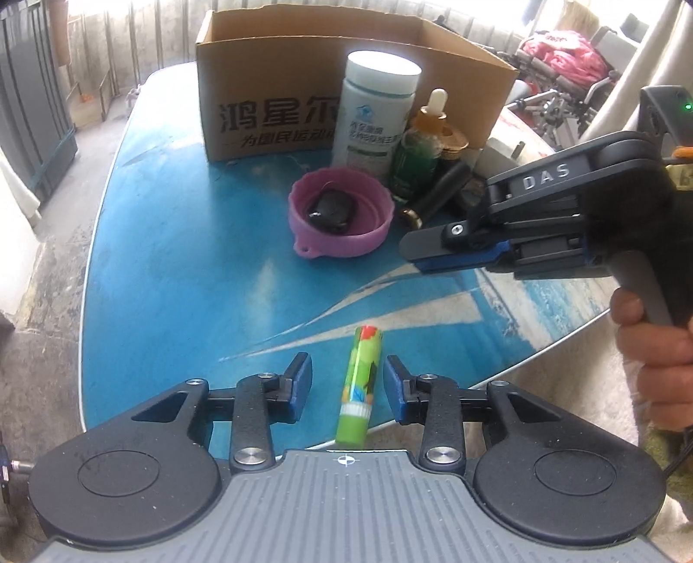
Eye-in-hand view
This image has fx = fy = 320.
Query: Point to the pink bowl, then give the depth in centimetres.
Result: [346, 245], 19.2 centimetres
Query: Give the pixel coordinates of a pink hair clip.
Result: Not in this picture.
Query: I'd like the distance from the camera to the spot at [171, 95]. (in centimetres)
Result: ~31.6 centimetres.
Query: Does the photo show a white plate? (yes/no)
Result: No.
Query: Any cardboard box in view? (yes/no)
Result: Yes.
